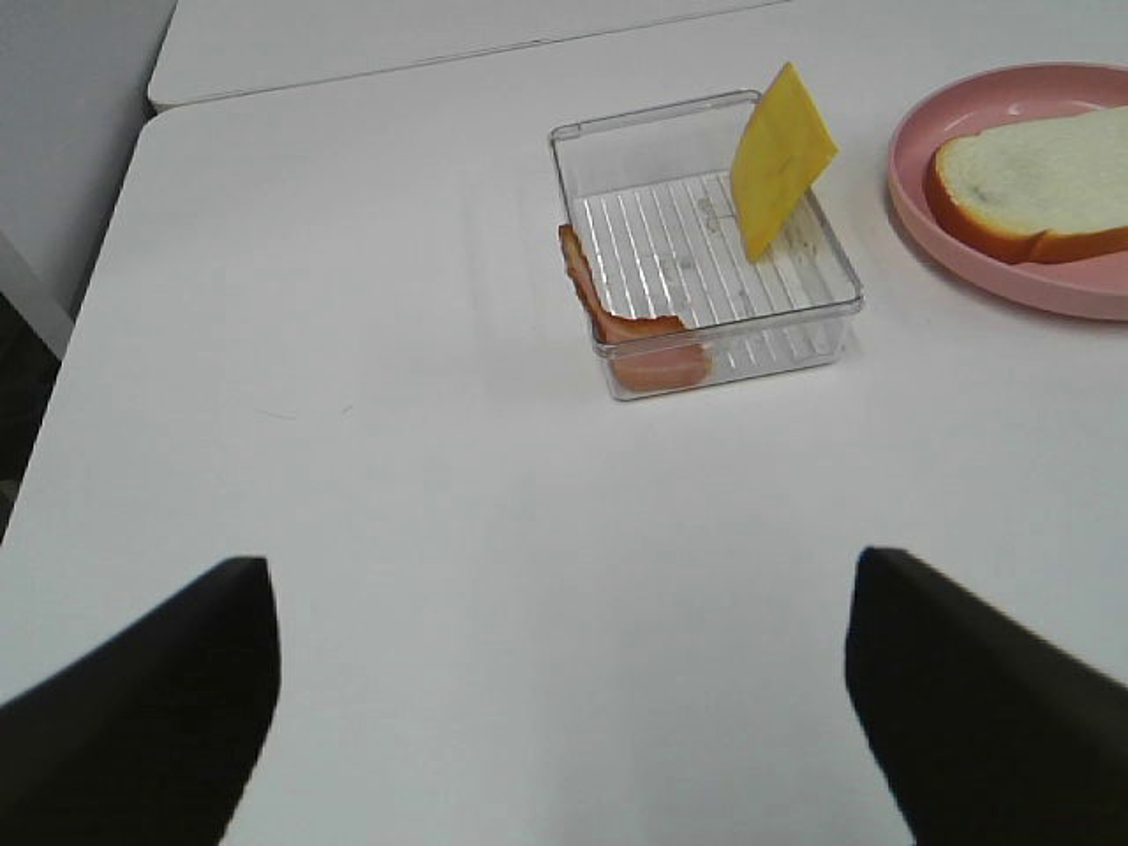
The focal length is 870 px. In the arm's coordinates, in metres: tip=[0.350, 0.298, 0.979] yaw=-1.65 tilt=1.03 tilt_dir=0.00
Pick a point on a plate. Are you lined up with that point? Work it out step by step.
Plate: at (1083, 289)
Spot straight below the gripper: below the picture
Error right in the picture ≈ 0.231 m
Error up in the picture ≈ 0.250 m
Picture right, in the arm's axes = (cos(yaw), sin(yaw)) = (cos(-1.65), sin(-1.65)) = (-0.079, -0.997)
Picture up, in the arm's axes = (-sin(yaw), cos(yaw)) = (0.997, -0.079)
Move = error right × picture right + error up × picture up = 0.231 × (-0.079, -0.997) + 0.250 × (0.997, -0.079) = (0.231, -0.250) m
New position = tip + move = (0.350, 0.298) + (0.231, -0.250) = (0.581, 0.048) m
Length of the move = √(0.231² + (-0.250)²) = 0.340 m
Lined up (within 0.02 m)? 0.340 ≥ 0.02, so no
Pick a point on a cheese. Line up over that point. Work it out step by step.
Cheese: at (785, 150)
Spot straight below the gripper: below the picture
Error right in the picture ≈ 0.103 m
Error up in the picture ≈ 0.354 m
Picture right, in the arm's axes = (cos(yaw), sin(yaw)) = (cos(-1.65), sin(-1.65)) = (-0.079, -0.997)
Picture up, in the arm's axes = (-sin(yaw), cos(yaw)) = (0.997, -0.079)
Move = error right × picture right + error up × picture up = 0.103 × (-0.079, -0.997) + 0.354 × (0.997, -0.079) = (0.345, -0.131) m
New position = tip + move = (0.350, 0.298) + (0.345, -0.131) = (0.695, 0.167) m
Length of the move = √(0.345² + (-0.131)²) = 0.369 m
Lined up before the move (within 0.02 m)? 0.369 ≥ 0.02, so no
